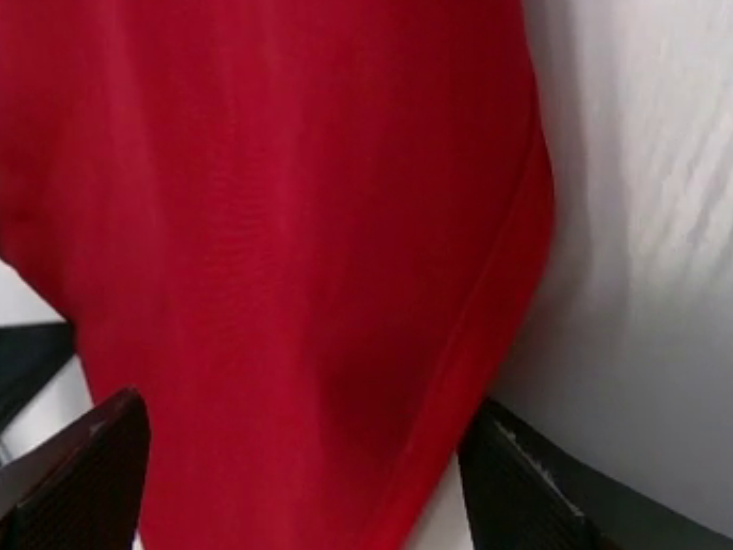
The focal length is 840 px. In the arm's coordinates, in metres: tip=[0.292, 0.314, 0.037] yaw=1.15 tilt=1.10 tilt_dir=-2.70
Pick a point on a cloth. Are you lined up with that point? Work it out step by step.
Cloth: pixel (275, 184)
Going straight down, the gripper lands at: (368, 394)
Offset right in the image ≈ -0.030 m
Offset up in the image ≈ 0.037 m
Image right, in the arm's axes = (cos(yaw), sin(yaw)) = (cos(1.15), sin(1.15)) = (0.408, 0.913)
Image up, in the arm's axes = (-sin(yaw), cos(yaw)) = (-0.913, 0.408)
Move = offset right × image right + offset up × image up = -0.030 × (0.408, 0.913) + 0.037 × (-0.913, 0.408) = (-0.046, -0.012) m
Target = tip + move = (0.292, 0.314) + (-0.046, -0.012) = (0.246, 0.302) m
Length of the move = √((-0.046)² + (-0.012)²) = 0.048 m
Lined up (within 0.02 m)? 0.048 ≥ 0.02, so no
